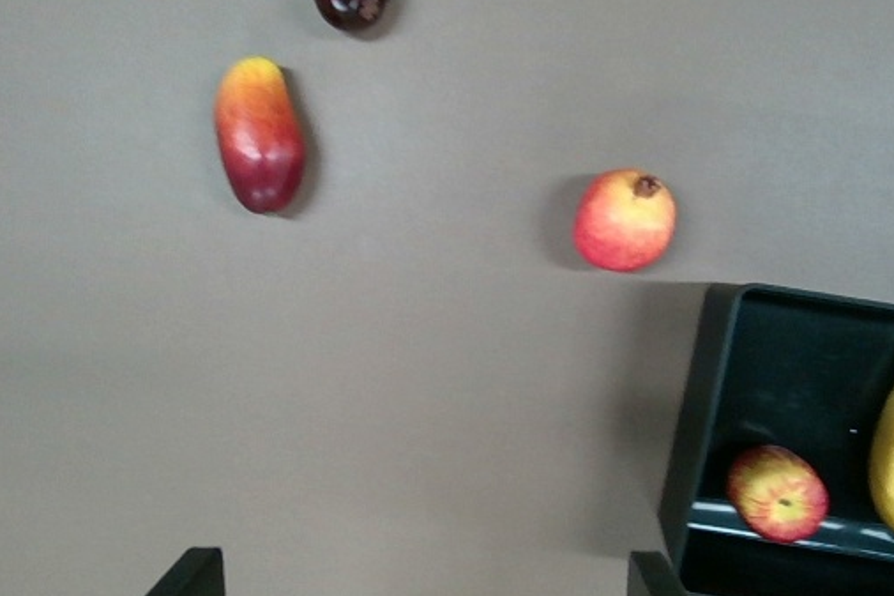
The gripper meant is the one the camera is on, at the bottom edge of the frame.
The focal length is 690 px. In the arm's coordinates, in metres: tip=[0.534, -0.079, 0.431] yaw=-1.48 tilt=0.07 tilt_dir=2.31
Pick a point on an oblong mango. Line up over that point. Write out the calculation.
Oblong mango: at (257, 121)
Where the gripper would land: (486, 332)
Offset right in the image: about -0.171 m
Offset up in the image: about 0.175 m
Image right, in the arm's axes = (cos(yaw), sin(yaw)) = (cos(-1.48), sin(-1.48)) = (0.091, -0.996)
Image up, in the arm's axes = (-sin(yaw), cos(yaw)) = (0.996, 0.091)
Move = offset right * image right + offset up * image up = -0.171 * (0.091, -0.996) + 0.175 * (0.996, 0.091) = (0.159, 0.186) m
Goal = tip + move = (0.534, -0.079) + (0.159, 0.186) = (0.693, 0.107) m
Length of the move = sqrt(0.159^2 + 0.186^2) = 0.245 m
Lined up to begin with (within 0.02 m)? 0.245 >= 0.02, so no
